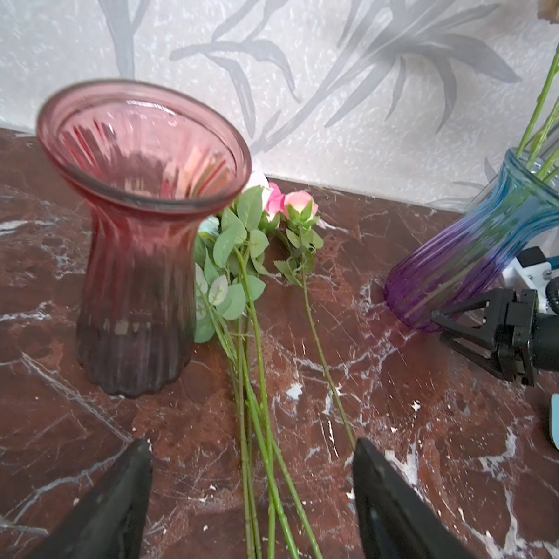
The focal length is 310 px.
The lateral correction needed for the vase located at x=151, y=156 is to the left.
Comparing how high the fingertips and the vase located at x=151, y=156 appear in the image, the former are lower.
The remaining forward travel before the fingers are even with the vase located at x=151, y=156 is 14.2 cm.
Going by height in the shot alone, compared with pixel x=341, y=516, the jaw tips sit higher.
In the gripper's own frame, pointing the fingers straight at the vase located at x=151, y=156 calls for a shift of 5.8 cm to the left and 6.4 cm up.
